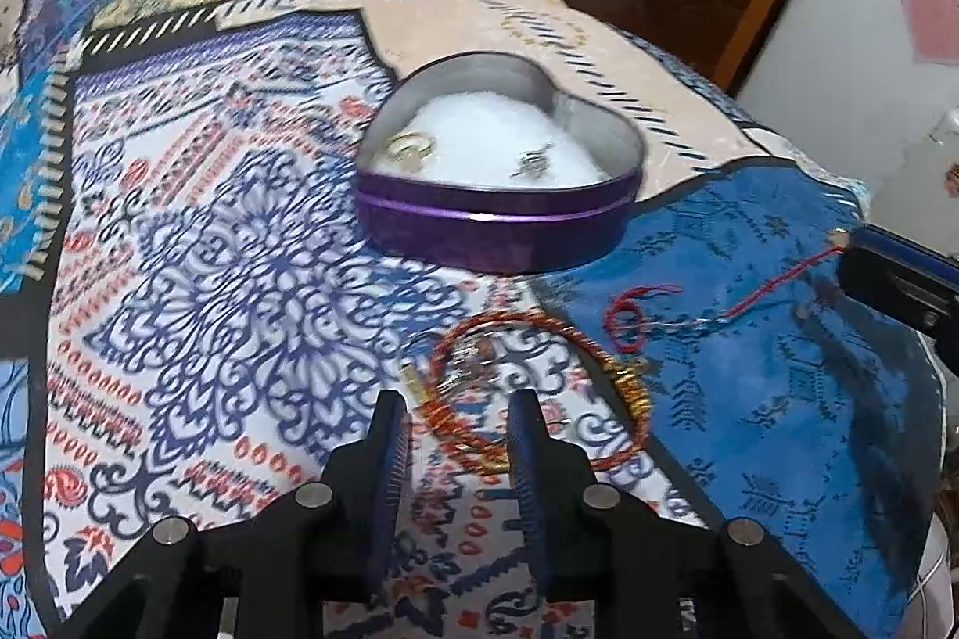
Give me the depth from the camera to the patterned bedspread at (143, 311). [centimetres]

It's roughly 13.4 centimetres from the lens.

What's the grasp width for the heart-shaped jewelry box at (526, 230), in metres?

roughly 0.093 metres

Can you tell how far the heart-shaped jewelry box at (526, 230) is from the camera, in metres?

Roughly 0.145 metres from the viewpoint.

